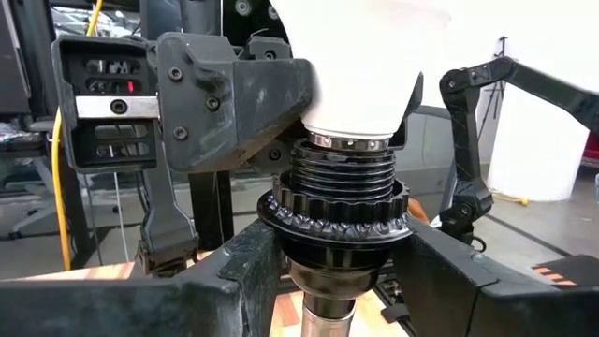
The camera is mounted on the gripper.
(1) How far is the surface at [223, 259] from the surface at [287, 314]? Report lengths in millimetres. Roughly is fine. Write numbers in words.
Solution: five hundred six millimetres
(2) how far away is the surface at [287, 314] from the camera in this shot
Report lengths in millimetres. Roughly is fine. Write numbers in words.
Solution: five hundred twenty-one millimetres
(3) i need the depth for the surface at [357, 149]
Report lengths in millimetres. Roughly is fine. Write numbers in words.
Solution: ninety-two millimetres
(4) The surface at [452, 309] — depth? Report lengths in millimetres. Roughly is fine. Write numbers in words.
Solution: sixty-five millimetres
